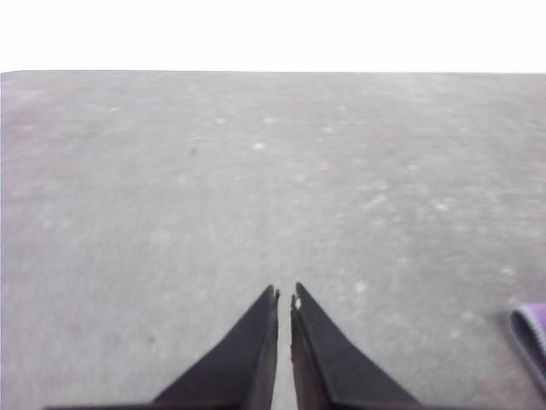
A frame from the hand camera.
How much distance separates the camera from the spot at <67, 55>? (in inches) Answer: 25.8 in
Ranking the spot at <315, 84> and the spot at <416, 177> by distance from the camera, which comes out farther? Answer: the spot at <315, 84>
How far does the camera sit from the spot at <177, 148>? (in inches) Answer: 18.3 in
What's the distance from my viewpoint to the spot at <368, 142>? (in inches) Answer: 19.6 in
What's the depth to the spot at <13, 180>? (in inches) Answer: 15.5 in
